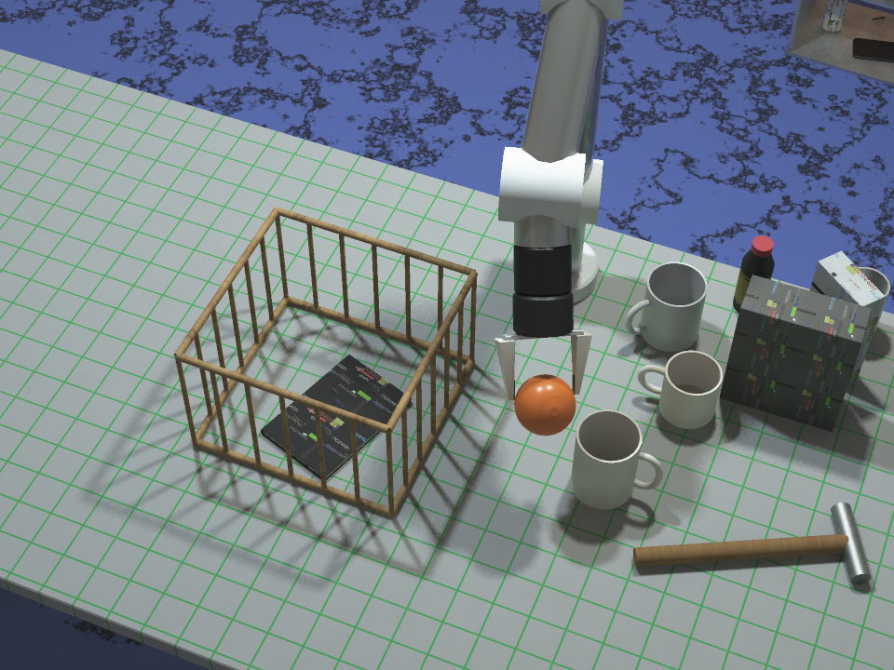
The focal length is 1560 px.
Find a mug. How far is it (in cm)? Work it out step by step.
Position in the image: (609, 444)
Endpoints: (585, 416), (627, 498)
Size in the image = sqrt((627 - 585)**2 + (498 - 416)**2) = 92 px
Physical size ~ 12.6 cm
Distance from the camera = focal length * physical size / size in the image = 1560 * 12.6 / 92 = 213.7 cm
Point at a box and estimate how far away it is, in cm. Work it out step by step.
Position in the image: (793, 352)
Endpoints: (734, 336), (852, 370)
Size in the image = sqrt((852 - 734)**2 + (370 - 336)**2) = 123 px
Physical size ~ 16.2 cm
Distance from the camera = focal length * physical size / size in the image = 1560 * 16.2 / 123 = 205.5 cm
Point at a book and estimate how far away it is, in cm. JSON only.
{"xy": [343, 393], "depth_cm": 222.1}
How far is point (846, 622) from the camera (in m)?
2.00
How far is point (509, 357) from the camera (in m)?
1.96
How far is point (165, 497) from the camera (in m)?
2.12
